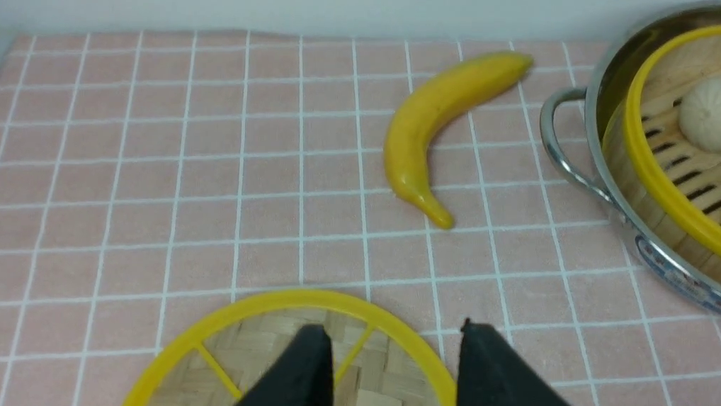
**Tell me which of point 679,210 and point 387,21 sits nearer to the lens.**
Point 679,210.

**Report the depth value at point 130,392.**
Depth: 396mm.

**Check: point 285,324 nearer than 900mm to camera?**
Yes

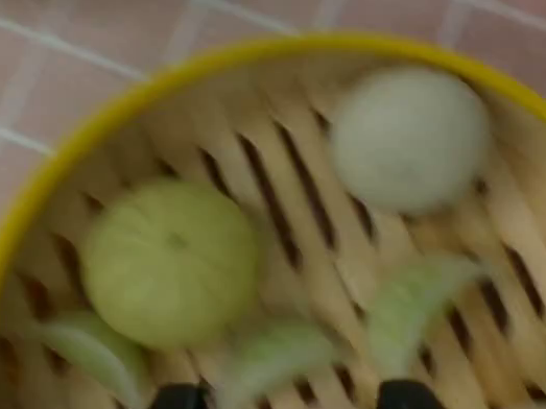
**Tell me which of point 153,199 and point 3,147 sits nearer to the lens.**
Point 153,199.

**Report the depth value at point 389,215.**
Depth: 331mm.

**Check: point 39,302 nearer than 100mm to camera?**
No

